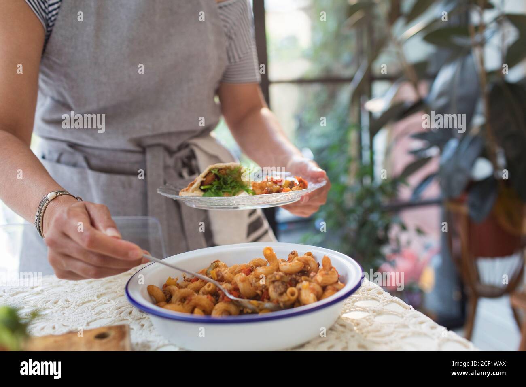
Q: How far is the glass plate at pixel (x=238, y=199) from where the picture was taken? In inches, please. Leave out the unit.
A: 34.9
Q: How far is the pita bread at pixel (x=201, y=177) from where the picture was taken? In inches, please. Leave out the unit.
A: 38.4
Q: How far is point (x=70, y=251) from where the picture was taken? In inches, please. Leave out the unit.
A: 31.3
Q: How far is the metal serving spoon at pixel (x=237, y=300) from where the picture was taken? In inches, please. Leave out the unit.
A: 30.8
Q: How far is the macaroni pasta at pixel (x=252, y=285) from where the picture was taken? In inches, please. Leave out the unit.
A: 31.8
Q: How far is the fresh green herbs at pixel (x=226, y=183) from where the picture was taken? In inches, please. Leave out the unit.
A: 38.3
